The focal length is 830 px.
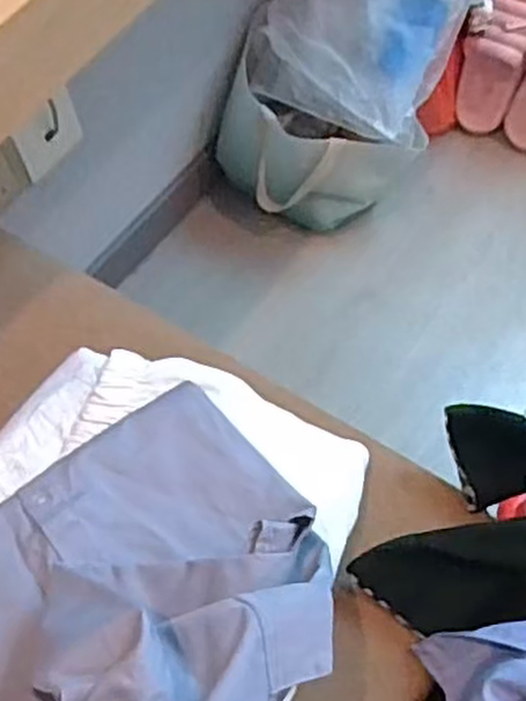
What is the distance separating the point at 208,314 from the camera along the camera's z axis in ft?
3.86

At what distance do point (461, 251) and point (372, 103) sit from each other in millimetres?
288

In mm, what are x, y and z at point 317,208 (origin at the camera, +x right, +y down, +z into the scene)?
(79, -200, 1215)

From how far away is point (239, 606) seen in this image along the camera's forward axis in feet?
1.41

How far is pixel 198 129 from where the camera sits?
116.5 cm

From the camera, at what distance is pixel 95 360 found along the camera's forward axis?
62.3cm

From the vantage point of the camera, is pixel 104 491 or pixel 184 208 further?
pixel 184 208

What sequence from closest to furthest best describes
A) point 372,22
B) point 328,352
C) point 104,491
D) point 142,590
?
point 142,590
point 104,491
point 372,22
point 328,352

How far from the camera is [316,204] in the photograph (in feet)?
3.98

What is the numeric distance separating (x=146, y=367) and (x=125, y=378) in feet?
0.06

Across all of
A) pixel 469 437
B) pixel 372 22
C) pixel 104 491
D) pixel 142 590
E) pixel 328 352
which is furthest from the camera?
pixel 328 352

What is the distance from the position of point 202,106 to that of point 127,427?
68.0cm

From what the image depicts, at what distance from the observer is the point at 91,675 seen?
1.311 ft

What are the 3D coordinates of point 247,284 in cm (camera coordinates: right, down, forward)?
(-2.0, -9.2, 121.7)

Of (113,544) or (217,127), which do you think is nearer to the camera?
(113,544)

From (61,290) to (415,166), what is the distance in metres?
0.72

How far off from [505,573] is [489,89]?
33.54 inches

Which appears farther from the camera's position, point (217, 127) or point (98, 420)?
point (217, 127)

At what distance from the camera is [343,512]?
23.61 inches

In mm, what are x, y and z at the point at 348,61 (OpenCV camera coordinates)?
(105, -347, 1048)

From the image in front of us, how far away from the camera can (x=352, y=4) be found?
1.04m

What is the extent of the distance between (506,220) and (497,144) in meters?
0.13

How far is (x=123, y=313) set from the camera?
730 millimetres
